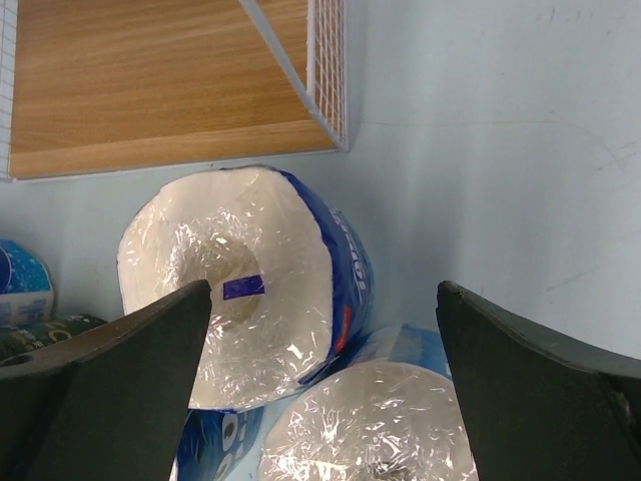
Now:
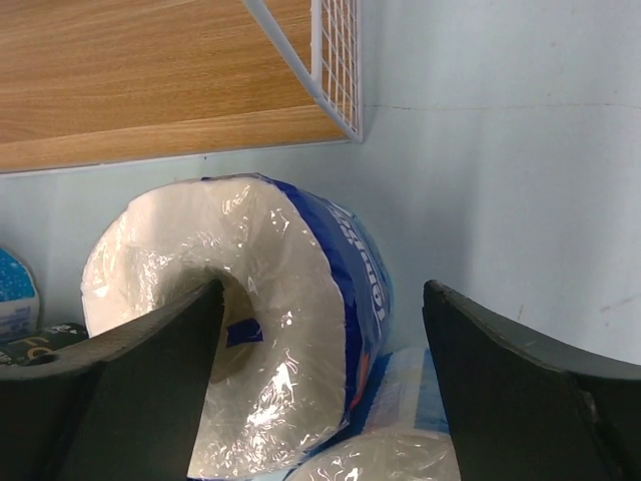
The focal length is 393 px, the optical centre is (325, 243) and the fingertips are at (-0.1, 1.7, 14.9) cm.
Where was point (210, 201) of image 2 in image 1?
[227, 185]
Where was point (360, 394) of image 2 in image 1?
[344, 338]
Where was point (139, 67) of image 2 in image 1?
[156, 87]
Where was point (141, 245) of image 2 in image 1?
[170, 220]
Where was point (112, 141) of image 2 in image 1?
[130, 150]
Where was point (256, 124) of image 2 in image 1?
[258, 136]
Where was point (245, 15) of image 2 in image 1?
[251, 46]
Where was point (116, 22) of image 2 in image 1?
[138, 50]
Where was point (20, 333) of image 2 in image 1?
[37, 321]
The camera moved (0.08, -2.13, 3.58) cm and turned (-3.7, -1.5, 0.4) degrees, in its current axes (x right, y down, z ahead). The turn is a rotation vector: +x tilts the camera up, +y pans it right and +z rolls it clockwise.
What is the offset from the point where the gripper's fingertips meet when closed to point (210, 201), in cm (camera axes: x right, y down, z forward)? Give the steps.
In image 1: (227, 185)
Lens distortion: small
Without the rotation = (227, 185) rotated by (3.7, 1.5, -0.4) degrees = (236, 160)
Disparity in y = 160 - 201 = -41 px
Pixels from centre = 160 - 243 = -83 px
Depth = (focal length × move down - pixels from centre × move ahead) / disparity = (393 × (-2.13) - (-83) × 3.58) / (-41) = (-837.09 - (-297.14)) / (-41) = -539.95 / (-41) = 13.2 cm
Right of the camera = (x - centre x) × depth / focal length = (210 - 325) × 13.2 / 393 = -3.9 cm
Down from the camera = (y - centre y) × depth / focal length = (201 - 243) × 13.2 / 393 = -1.4 cm
From the fingertips = (right, down, depth) - fingertips = (-3.9, -1.4, 13.2) - (-0.1, 1.7, 14.9) = (-3.8, -3.1, -1.7) cm
Would closing now pinch that exact spot? no
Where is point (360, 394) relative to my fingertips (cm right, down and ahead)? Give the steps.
In image 1: (344, 338)
Lens distortion: small
Without the rotation = (344, 338) rotated by (3.7, 1.5, -0.4) degrees = (355, 311)
Disparity in y = 311 - 394 = -83 px
Pixels from centre = 311 - 243 = 68 px
Depth = (focal length × move down - pixels from centre × move ahead) / disparity = (393 × (-2.13) - 68 × 3.58) / (-83) = (-837.09 - 243.44) / (-83) = -1080.53 / (-83) = 13.0 cm
Right of the camera = (x - centre x) × depth / focal length = (360 - 325) × 13.0 / 393 = 1.2 cm
Down from the camera = (y - centre y) × depth / focal length = (394 - 243) × 13.0 / 393 = 5.0 cm
From the fingertips = (right, down, depth) - fingertips = (1.2, 5.0, 13.0) - (-0.1, 1.7, 14.9) = (1.3, 3.3, -1.9) cm
Would closing now pinch that exact spot? maybe
